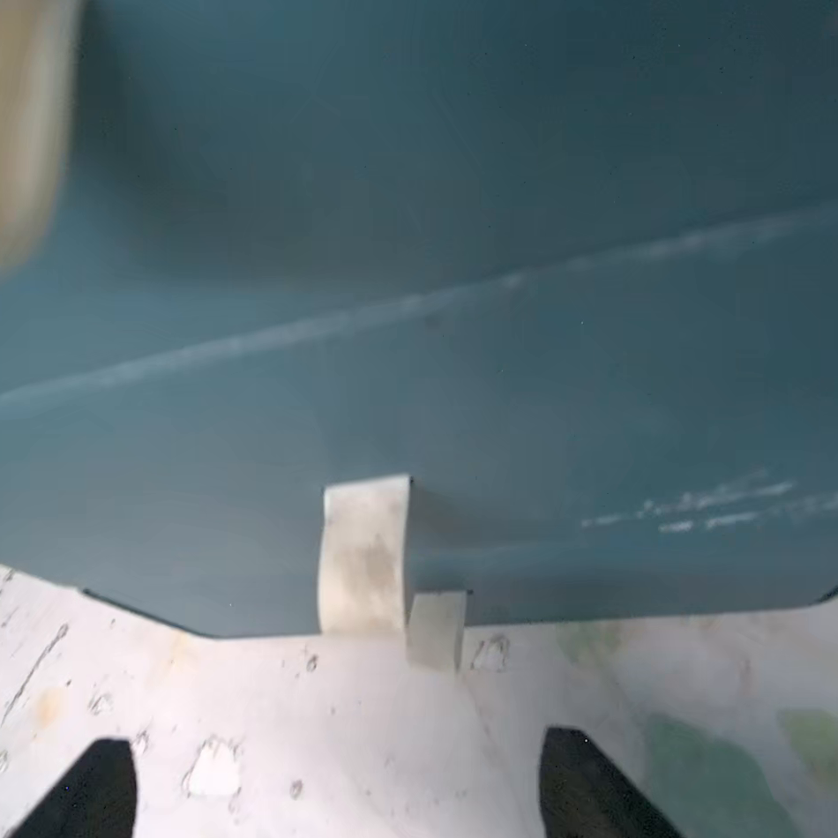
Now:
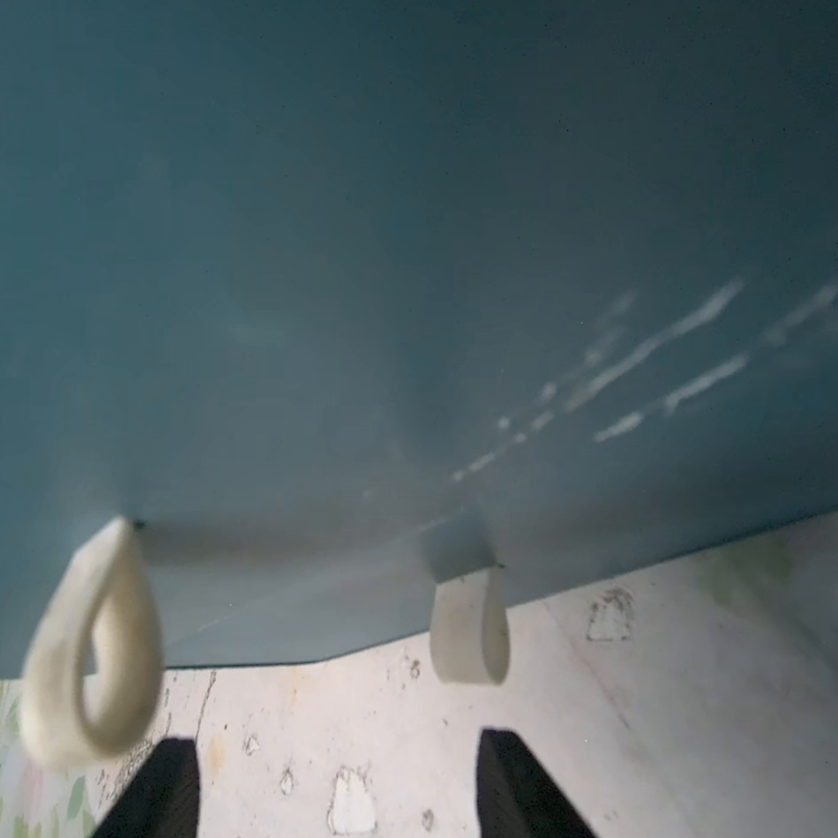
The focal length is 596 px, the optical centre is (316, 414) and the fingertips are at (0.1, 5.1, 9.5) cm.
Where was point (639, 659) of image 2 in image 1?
[506, 686]
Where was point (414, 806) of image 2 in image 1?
[284, 777]
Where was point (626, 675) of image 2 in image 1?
[495, 696]
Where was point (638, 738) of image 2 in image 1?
[494, 741]
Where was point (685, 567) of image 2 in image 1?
[552, 630]
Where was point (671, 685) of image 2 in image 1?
[525, 708]
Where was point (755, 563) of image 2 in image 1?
[598, 638]
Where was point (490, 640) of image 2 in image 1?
[456, 643]
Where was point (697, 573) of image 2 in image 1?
[559, 636]
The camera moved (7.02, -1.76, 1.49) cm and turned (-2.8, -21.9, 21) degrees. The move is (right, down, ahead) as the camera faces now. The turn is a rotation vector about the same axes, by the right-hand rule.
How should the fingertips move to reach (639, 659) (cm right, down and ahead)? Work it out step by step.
Match in image 1: (506, 686)
Lens distortion: small
With the camera's turn undone = (506, 686) rotated by (2.8, 21.9, -21) degrees = (909, 565)
Shift in x = 909 − 639 = 270 px
Pixels from centre = 909 − 316 = 593 px
Depth = (focal length × move right − pixels from centre × move ahead) / shift = (596 × 7.02 − 593 × 1.49) / 270 = (4183.92 − 883.57) / 270 = 3300.35 / 270 = 12.2 cm
Right of the camera ≈ 6.6 cm
Down from the camera ≈ 4.7 cm
Offset = (right, down, depth) − fingertips = (6.6, 4.7, 12.2) − (0.1, 5.1, 9.5) = (6.5, -0.4, 2.7) cm
Between the fingers? no
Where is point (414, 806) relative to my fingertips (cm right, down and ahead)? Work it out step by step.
Match in image 1: (284, 777)
Lens distortion: small
With the camera's turn undone = (284, 777) rotated by (2.8, 21.9, -21) degrees = (653, 715)
Shift in x = 653 − 414 = 239 px
Pixels from centre = 653 − 316 = 337 px
Depth = (focal length × move right − pixels from centre × move ahead) / shift = (596 × 7.02 − 337 × 1.49) / 239 = (4183.92 − 502.13) / 239 = 3681.79 / 239 = 15.4 cm
Right of the camera ≈ 2.5 cm
Down from the camera ≈ 9.5 cm
Offset = (right, down, depth) − fingertips = (2.5, 9.5, 15.4) − (0.1, 5.1, 9.5) = (2.4, 4.4, 5.9) cm
Between the fingers? no
